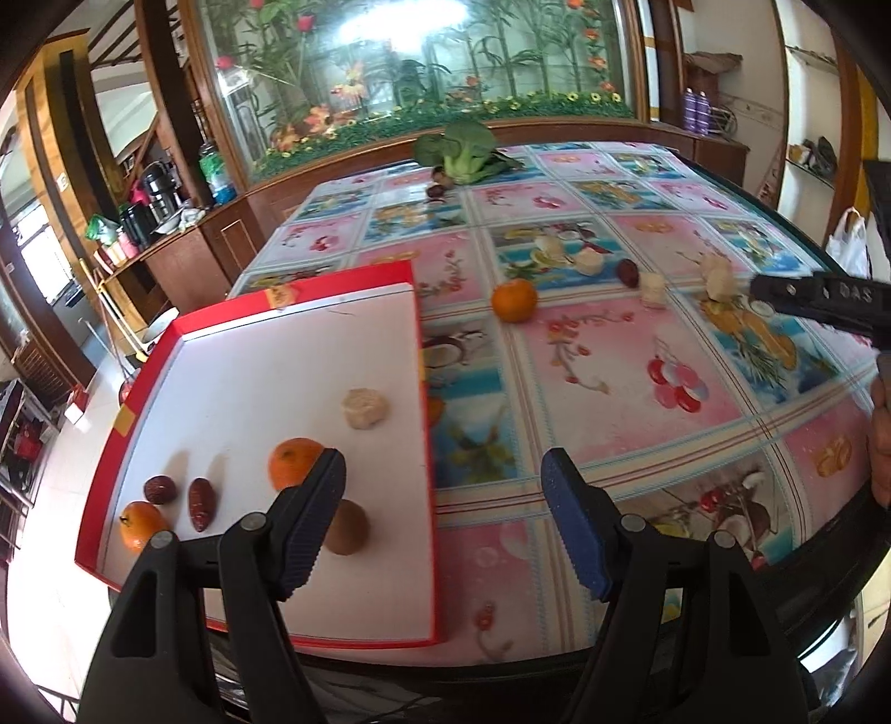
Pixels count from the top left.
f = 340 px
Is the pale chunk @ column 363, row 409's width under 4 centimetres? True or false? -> True
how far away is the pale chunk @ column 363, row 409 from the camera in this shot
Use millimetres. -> That's 176 millimetres.
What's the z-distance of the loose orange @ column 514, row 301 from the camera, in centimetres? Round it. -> 21 centimetres.
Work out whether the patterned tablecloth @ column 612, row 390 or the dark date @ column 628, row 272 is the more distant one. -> The dark date is the farther one.
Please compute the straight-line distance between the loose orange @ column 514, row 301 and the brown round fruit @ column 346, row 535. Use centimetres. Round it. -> Close to 16 centimetres.
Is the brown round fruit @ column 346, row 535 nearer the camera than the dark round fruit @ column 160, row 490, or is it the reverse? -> The brown round fruit, by the look of it.
